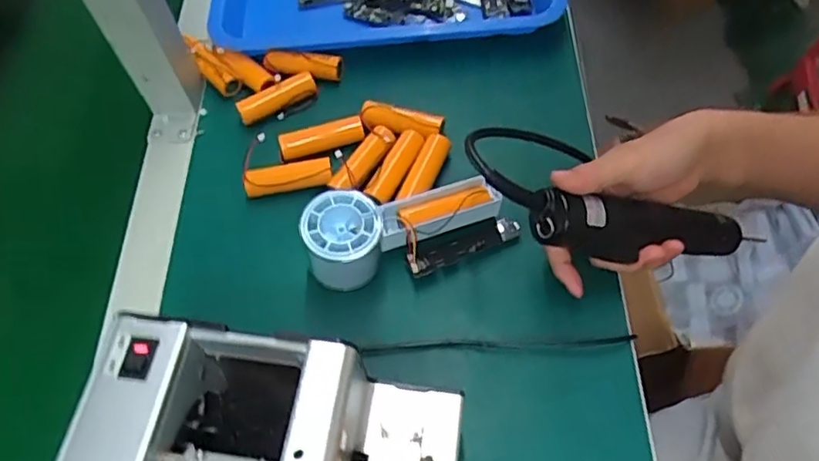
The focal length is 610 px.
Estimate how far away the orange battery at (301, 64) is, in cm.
55.3
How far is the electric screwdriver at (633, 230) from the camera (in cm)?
45.2
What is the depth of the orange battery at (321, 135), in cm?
51.9
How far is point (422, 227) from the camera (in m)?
0.43
